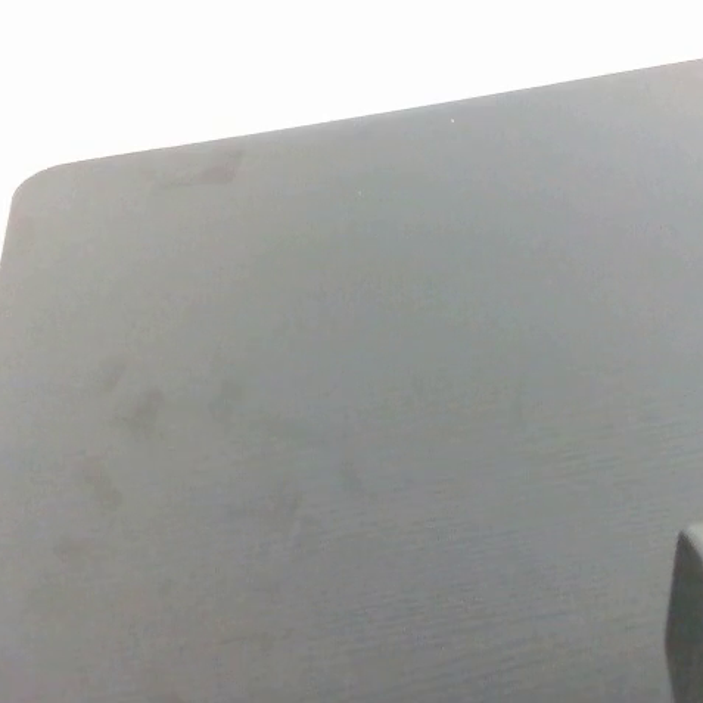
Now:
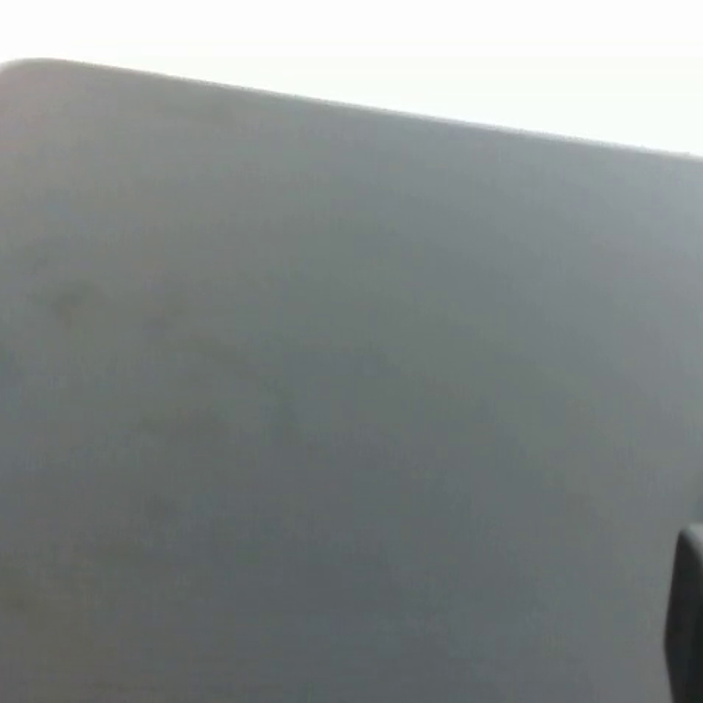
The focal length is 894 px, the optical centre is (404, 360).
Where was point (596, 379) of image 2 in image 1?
[624, 342]
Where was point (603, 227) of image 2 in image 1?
[599, 176]
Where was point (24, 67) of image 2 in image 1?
[37, 181]
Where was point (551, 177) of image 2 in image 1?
[539, 136]
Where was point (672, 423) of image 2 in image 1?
out of view
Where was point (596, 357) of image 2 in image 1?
[619, 318]
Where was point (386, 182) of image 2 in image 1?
[387, 194]
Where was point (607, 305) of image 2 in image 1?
[619, 260]
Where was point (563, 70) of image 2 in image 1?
[523, 18]
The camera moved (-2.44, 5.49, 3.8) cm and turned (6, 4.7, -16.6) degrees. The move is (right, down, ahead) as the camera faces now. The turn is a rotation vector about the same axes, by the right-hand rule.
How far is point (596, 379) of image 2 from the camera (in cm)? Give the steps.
In image 1: (624, 342)
Lens distortion: small
With the camera's turn undone = (624, 342) rotated by (-6, -4.7, 16.6) degrees = (532, 487)
Disparity in y = 487 − 379 = 108 px
Pixels from centre = 487 − 360 = 127 px
Depth = (focal length × move down − pixels from centre × move ahead) / disparity = (894 × 5.49 − 127 × 3.8) / 108 = (4908.06 − 482.6) / 108 = 4425.46 / 108 = 41.0 cm
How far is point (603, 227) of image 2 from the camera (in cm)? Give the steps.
In image 1: (599, 176)
Lens distortion: small
With the camera's turn undone = (599, 176) rotated by (-6, -4.7, 16.6) degrees = (552, 324)
Disparity in y = 324 − 227 = 97 px
Pixels from centre = 324 − 360 = -36 px
Depth = (focal length × move down − pixels from centre × move ahead) / disparity = (894 × 5.49 − (-36) × 3.8) / 97 = (4908.06 − (-136.8)) / 97 = 5044.86 / 97 = 52.0 cm
